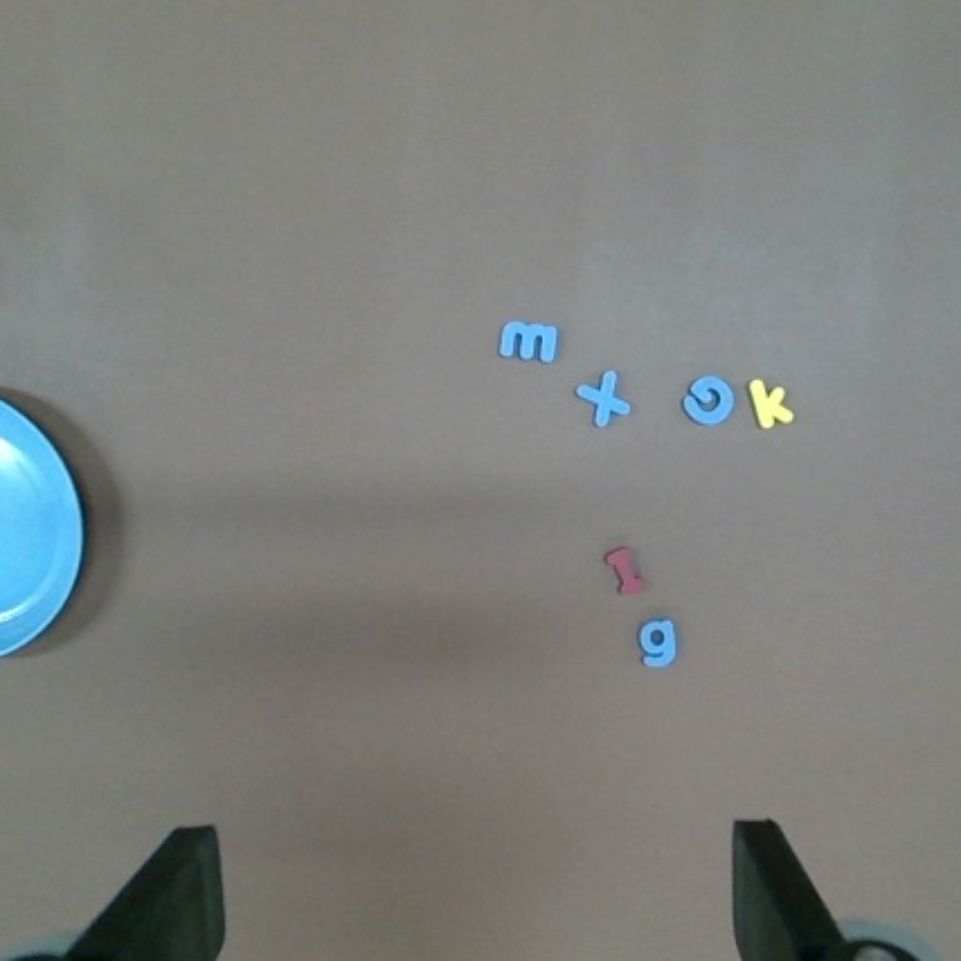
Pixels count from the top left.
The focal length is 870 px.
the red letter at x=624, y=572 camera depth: 0.604 meters
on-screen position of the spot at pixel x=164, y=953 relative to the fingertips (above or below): Below
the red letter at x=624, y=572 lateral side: Right
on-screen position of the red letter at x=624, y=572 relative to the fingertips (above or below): Above
